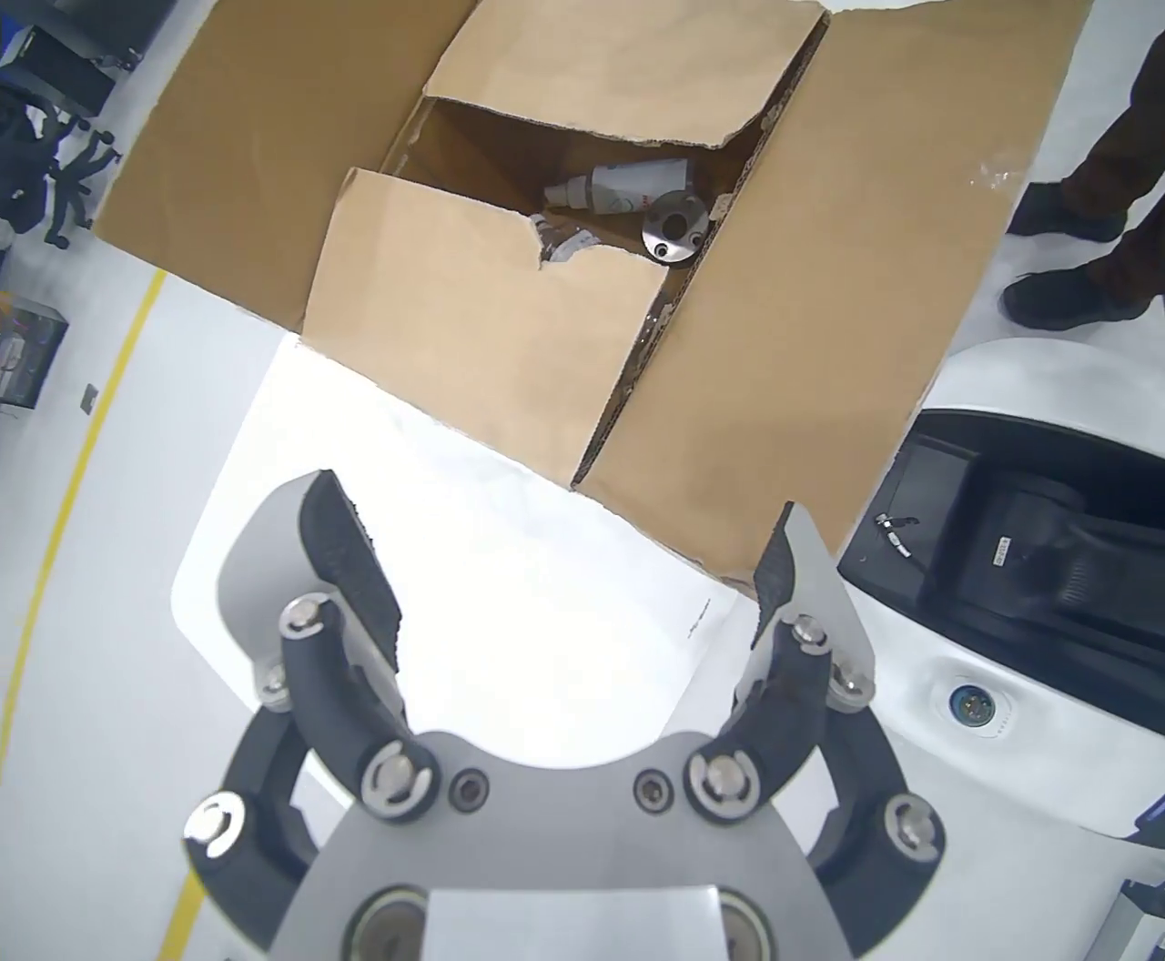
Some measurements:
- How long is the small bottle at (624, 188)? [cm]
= 13.6
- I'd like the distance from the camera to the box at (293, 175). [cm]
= 25.8
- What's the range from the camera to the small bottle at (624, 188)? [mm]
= 372
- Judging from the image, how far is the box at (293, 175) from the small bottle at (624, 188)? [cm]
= 25.8
